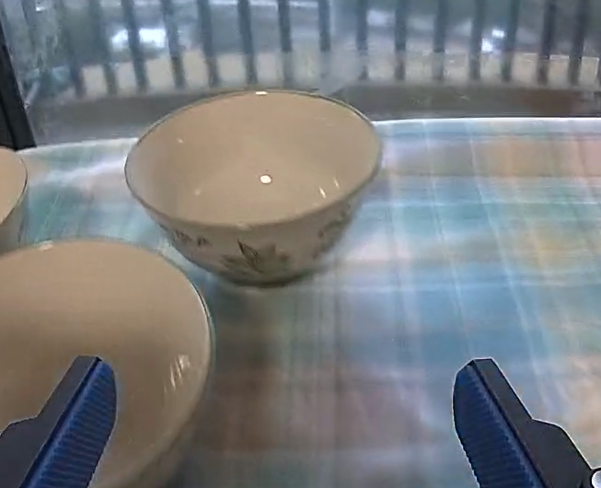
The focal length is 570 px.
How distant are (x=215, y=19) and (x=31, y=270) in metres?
0.405

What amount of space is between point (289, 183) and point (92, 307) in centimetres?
13.6

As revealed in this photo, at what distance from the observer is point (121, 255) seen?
0.215 metres

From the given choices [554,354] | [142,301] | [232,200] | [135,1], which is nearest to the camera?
[142,301]

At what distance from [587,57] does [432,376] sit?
0.459 metres

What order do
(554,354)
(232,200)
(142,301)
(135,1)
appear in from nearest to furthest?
(142,301) → (554,354) → (232,200) → (135,1)

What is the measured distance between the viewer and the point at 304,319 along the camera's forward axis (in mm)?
277

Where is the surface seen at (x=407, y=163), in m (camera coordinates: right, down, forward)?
(0.070, -0.053, 0.367)

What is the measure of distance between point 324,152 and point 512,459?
23.2cm

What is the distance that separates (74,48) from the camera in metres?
0.566

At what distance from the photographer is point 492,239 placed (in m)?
0.312

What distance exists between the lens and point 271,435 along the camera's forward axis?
0.228 meters

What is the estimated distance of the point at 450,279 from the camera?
291 millimetres

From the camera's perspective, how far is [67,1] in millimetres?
529

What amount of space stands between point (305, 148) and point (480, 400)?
22.3cm

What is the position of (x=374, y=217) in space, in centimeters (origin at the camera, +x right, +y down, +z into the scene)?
(4.4, -1.5, 33.4)

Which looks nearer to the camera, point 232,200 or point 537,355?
point 537,355

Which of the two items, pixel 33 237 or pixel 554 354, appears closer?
pixel 554 354

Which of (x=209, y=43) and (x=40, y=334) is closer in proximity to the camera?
(x=40, y=334)

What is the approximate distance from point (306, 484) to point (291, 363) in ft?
0.204

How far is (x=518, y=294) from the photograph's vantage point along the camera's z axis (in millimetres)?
280

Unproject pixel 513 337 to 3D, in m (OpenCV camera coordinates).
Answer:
(0.103, 0.046, 0.259)

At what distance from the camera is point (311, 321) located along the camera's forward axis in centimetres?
27.5
